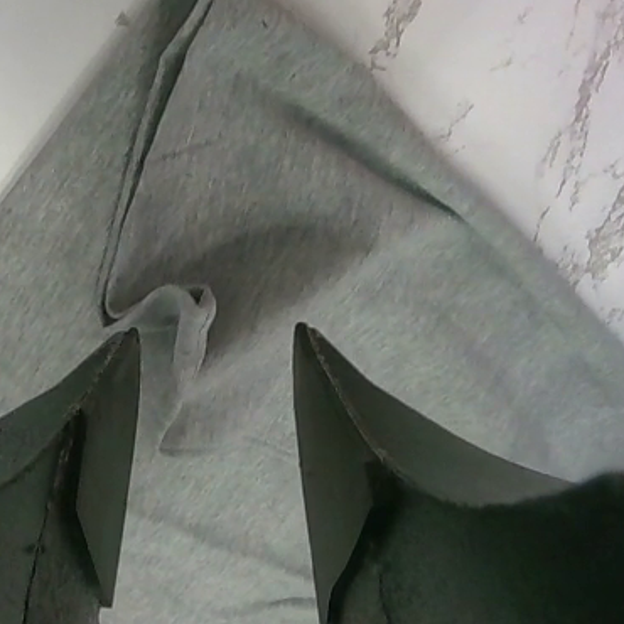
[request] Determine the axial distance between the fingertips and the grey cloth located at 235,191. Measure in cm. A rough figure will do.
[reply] around 8 cm
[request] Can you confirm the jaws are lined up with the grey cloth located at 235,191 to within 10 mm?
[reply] no
